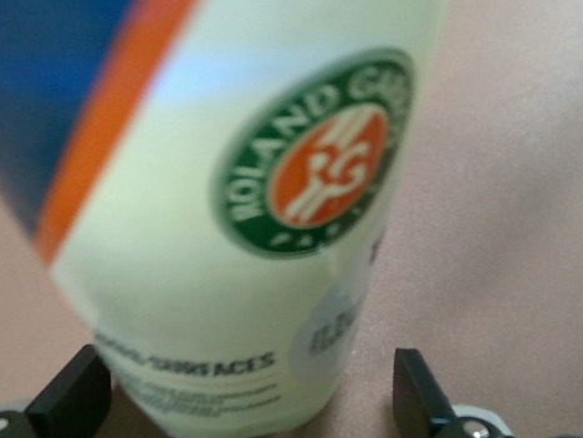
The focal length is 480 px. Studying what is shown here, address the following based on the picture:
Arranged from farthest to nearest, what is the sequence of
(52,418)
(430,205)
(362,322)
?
(430,205), (362,322), (52,418)

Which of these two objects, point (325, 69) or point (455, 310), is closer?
point (325, 69)

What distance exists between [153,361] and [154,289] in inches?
0.92

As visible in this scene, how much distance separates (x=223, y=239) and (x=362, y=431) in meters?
0.100

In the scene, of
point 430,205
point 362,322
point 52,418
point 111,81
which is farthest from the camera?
point 430,205

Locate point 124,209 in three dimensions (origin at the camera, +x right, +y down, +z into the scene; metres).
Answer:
(-0.025, -0.001, 0.071)

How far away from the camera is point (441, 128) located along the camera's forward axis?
0.237m

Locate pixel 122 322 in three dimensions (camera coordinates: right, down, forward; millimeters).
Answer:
(-31, 19, 89)

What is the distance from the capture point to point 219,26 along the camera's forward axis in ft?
0.192

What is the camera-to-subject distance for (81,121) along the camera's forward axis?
0.216 ft

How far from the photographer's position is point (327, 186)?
0.077m

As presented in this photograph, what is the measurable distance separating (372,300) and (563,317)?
68 mm

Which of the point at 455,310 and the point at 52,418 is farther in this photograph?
the point at 455,310

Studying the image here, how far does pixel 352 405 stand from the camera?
154 millimetres

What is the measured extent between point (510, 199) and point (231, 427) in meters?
0.152

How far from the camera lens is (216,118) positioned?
0.208 ft

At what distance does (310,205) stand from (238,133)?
0.063ft

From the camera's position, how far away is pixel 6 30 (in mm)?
64

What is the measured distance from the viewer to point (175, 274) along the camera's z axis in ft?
0.257

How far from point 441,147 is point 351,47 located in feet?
0.573

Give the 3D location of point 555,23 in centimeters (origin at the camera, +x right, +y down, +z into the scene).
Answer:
(16.8, -12.5, 30.1)

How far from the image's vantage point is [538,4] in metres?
0.316

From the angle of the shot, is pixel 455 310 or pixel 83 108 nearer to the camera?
pixel 83 108
